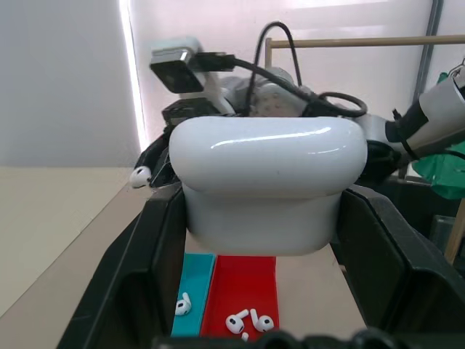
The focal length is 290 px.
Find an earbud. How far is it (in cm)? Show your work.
Position in the image: (264, 323)
Edges: (251, 317), (273, 328)
Size in pixels = √((273 − 251)² + (328 − 317)²) = 25 px
Real size ≈ 2.3 cm
Distance = focal length × real size / size in pixels = 290 × 2.3 / 25 = 26.7 cm
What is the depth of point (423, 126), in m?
0.314
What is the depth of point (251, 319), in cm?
29.0
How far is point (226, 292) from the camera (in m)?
0.322
